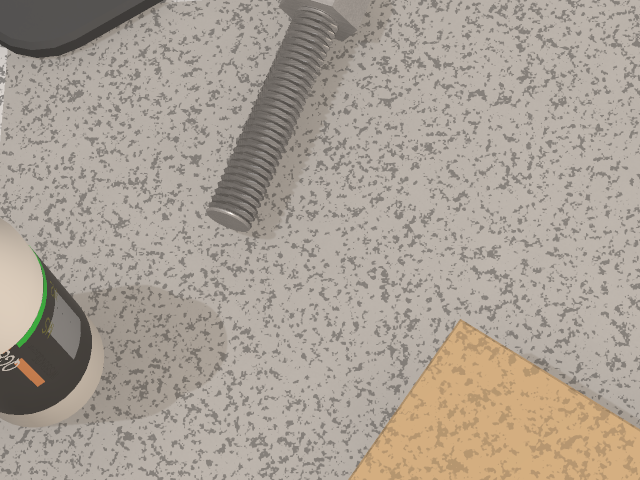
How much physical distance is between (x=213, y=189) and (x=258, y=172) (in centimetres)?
2.5

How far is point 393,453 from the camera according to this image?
1.749 ft

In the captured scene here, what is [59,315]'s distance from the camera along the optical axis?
1.816ft

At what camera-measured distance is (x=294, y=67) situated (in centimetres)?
60.7

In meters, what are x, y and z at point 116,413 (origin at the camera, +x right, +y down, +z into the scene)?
(-0.065, 0.055, 0.594)

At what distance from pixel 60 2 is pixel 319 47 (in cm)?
9.6

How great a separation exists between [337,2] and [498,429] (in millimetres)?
159

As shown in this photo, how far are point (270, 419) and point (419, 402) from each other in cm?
6.6

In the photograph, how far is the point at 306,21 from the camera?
0.613 meters

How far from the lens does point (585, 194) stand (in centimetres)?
59.6

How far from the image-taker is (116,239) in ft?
2.020

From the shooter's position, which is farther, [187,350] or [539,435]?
[187,350]

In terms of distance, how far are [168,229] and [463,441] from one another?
0.137m

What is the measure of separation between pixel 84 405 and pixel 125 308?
34 millimetres

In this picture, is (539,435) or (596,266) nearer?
(539,435)

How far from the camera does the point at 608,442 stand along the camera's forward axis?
525 mm

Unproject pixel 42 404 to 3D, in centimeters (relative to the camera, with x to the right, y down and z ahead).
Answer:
(-8.6, 5.1, 57.7)

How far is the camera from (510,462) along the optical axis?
0.527 m

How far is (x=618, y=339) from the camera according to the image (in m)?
0.577

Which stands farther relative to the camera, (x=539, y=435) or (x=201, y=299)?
(x=201, y=299)

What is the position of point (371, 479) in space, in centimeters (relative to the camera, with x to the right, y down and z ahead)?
(1.5, 6.8, 53.1)
